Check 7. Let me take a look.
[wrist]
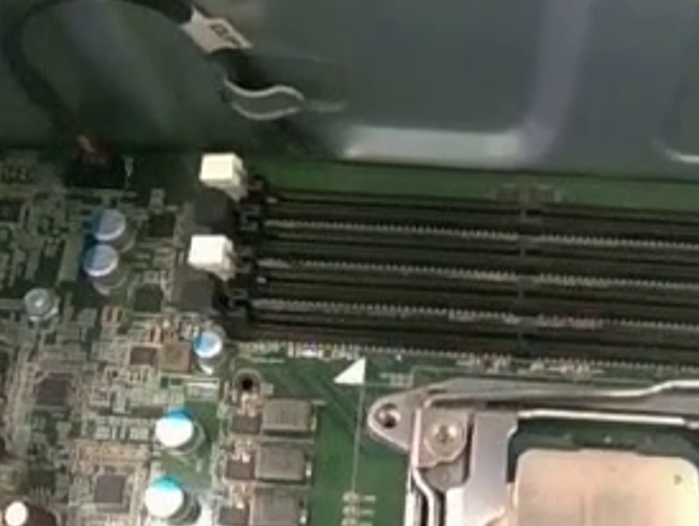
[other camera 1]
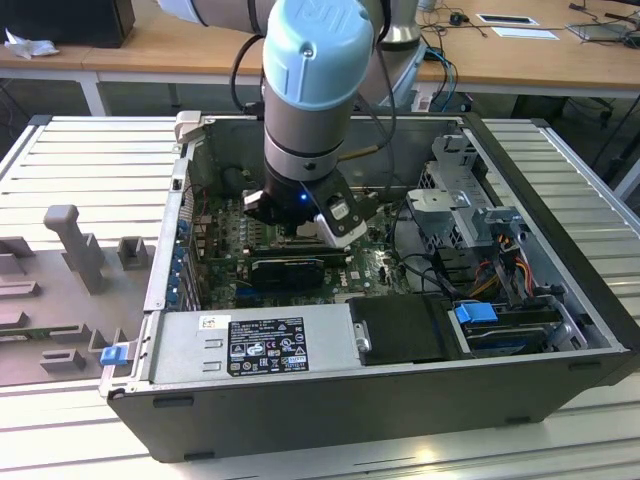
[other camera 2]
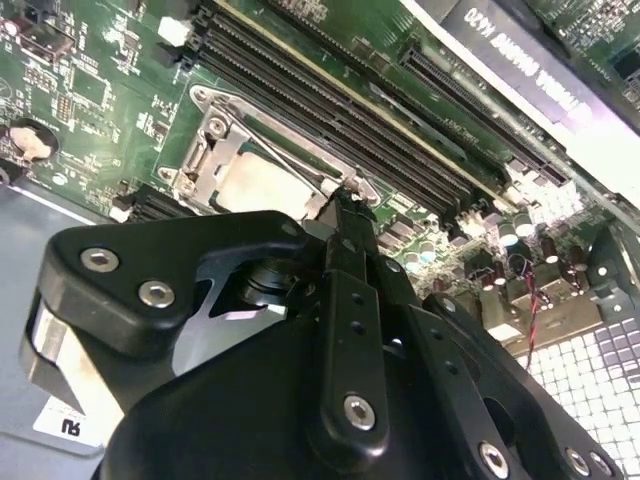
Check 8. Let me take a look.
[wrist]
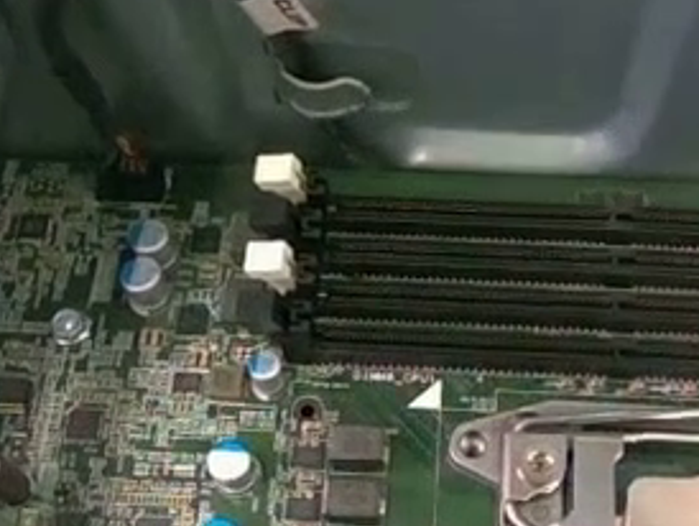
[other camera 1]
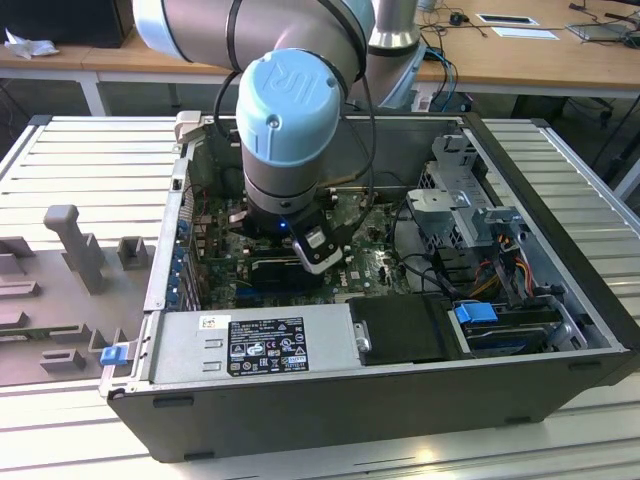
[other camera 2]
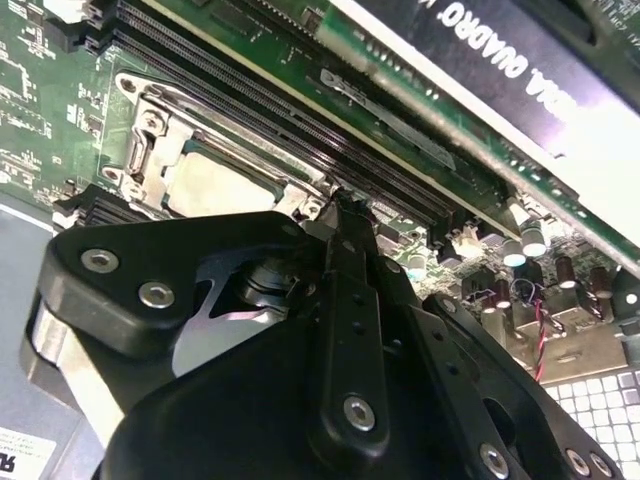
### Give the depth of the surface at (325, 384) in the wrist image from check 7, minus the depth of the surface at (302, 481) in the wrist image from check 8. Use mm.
35 mm

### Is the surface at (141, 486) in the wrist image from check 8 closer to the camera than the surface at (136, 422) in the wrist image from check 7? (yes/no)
Yes

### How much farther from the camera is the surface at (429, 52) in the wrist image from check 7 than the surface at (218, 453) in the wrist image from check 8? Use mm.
30 mm

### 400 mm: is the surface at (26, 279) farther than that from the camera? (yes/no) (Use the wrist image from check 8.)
No

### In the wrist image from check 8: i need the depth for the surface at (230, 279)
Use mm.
Around 196 mm

